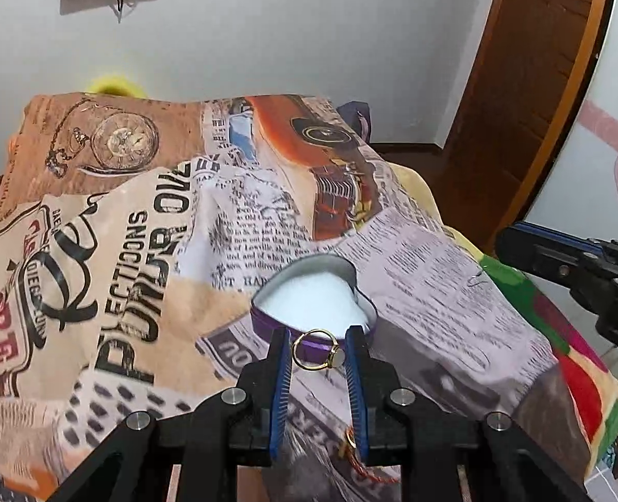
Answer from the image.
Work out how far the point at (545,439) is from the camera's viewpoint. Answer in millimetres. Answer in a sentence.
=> From where the picture was taken, the point at (545,439) is about 174 mm away.
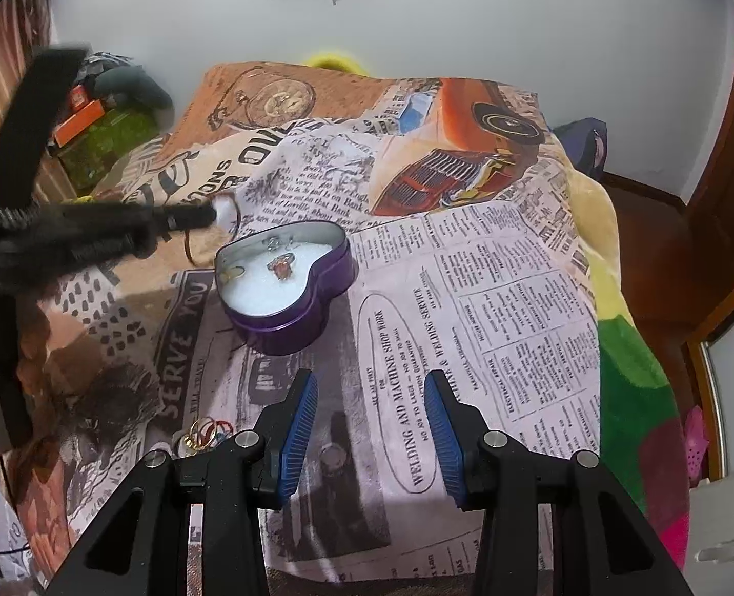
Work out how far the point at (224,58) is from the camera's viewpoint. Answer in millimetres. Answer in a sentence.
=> From where the picture was taken, the point at (224,58) is about 1051 mm away.
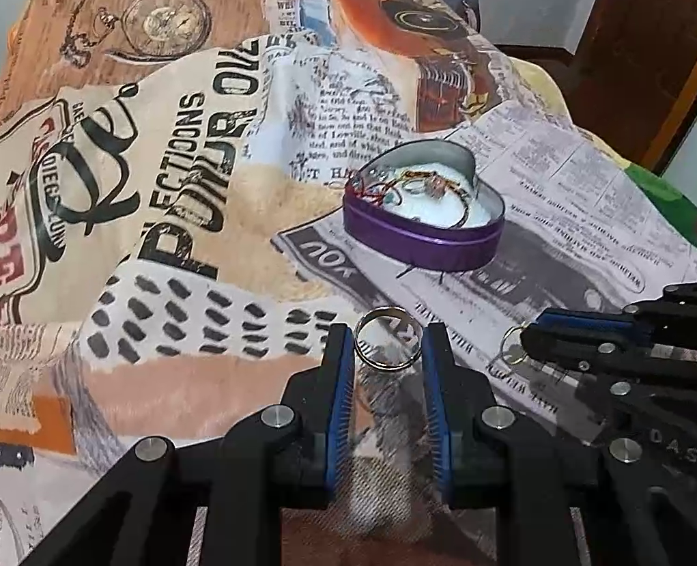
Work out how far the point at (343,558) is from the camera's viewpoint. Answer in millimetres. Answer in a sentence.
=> From where the picture was taken, the point at (343,558) is about 127 mm away.
